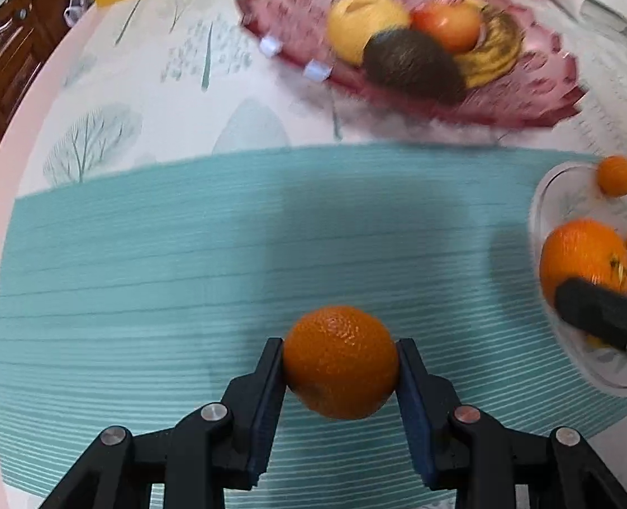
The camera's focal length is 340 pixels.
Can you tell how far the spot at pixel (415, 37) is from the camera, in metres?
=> 0.182 metres
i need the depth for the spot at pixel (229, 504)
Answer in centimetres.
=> 14.3 centimetres
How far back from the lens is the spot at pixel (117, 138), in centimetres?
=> 23.1 centimetres
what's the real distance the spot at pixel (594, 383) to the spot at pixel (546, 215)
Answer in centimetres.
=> 13.0 centimetres
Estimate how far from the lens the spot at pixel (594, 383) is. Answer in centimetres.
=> 16.5 centimetres
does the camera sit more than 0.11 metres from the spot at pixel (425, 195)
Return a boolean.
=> true
